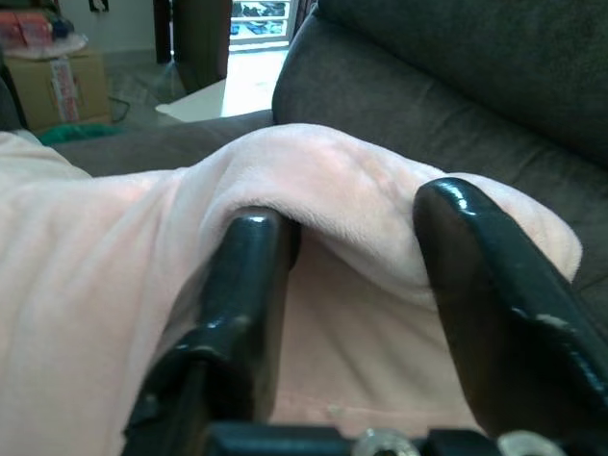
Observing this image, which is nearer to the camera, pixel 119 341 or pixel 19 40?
pixel 119 341

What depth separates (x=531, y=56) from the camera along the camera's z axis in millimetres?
413

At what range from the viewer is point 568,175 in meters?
0.437

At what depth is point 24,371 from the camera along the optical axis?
0.105 meters

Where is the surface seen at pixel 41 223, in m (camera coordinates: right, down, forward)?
(-0.086, -0.001, 0.127)

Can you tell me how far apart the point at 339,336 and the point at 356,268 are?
2.8 centimetres

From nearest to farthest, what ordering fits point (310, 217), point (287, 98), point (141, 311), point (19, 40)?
point (310, 217) → point (141, 311) → point (287, 98) → point (19, 40)

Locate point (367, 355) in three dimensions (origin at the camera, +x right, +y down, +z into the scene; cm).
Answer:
(1.9, 3.7, 11.3)

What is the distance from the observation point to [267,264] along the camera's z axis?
0.064m

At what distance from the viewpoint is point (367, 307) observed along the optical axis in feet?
0.352

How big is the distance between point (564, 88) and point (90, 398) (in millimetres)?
488

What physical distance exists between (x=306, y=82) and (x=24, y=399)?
572mm

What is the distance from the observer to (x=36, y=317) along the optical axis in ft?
0.356

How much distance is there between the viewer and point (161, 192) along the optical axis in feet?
0.407

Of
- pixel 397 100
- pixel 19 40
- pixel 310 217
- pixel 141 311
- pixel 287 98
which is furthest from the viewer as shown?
pixel 19 40

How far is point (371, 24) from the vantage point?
0.538m

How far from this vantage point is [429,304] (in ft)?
0.301

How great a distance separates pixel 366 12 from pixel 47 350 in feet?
1.869

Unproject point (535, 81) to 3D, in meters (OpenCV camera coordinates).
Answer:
(0.255, -0.161, 0.421)

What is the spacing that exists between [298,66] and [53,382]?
23.43 inches

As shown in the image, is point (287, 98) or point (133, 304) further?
point (287, 98)

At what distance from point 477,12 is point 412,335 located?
460 millimetres

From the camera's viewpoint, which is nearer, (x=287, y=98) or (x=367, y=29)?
(x=367, y=29)
